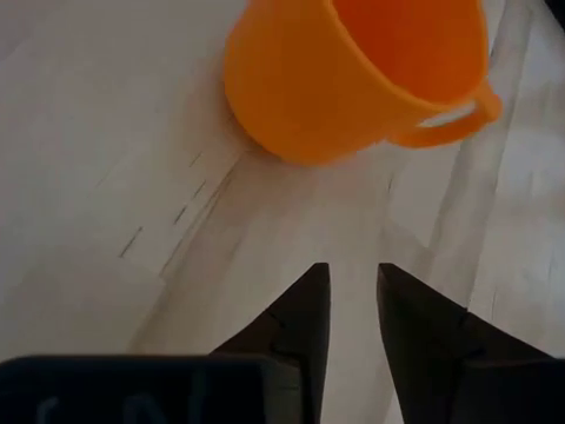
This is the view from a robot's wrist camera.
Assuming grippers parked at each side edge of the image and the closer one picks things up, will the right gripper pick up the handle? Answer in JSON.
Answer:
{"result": "yes"}
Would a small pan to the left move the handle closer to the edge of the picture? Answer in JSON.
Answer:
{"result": "yes"}
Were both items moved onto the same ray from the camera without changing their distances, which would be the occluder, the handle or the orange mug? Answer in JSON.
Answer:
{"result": "the orange mug"}
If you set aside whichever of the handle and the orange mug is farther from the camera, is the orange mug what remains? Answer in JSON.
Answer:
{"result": "yes"}
